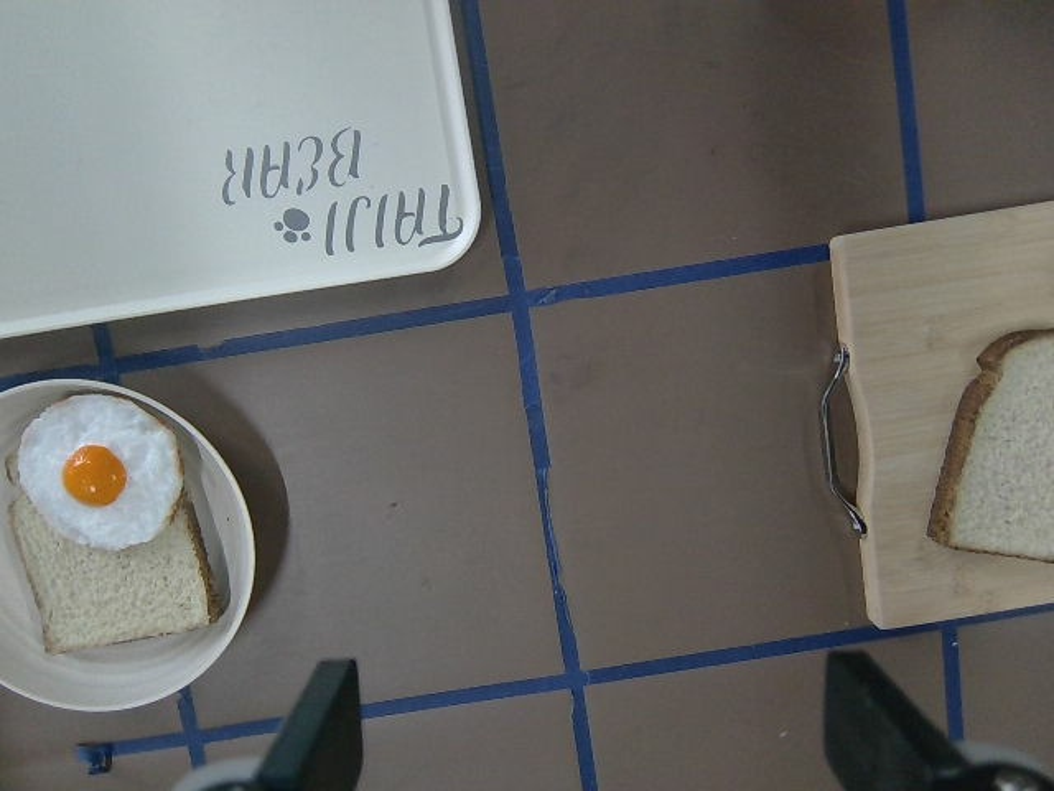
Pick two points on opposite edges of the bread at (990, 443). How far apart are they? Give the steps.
Real size ≈ 12.1 cm
Opposite edges: (990, 345), (990, 552)
Size in the image = 552 - 345 = 207 px
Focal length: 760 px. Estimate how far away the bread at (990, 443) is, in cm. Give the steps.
Distance = focal length · real size / size in the image = 760 · 12.1 / 207 = 44.4 cm
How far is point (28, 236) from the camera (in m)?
0.434
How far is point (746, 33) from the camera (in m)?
0.425
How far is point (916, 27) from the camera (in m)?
0.426
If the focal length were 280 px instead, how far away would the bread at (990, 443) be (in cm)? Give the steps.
Distance = focal length · real size / size in the image = 280 · 12.1 / 207 = 16.4 cm
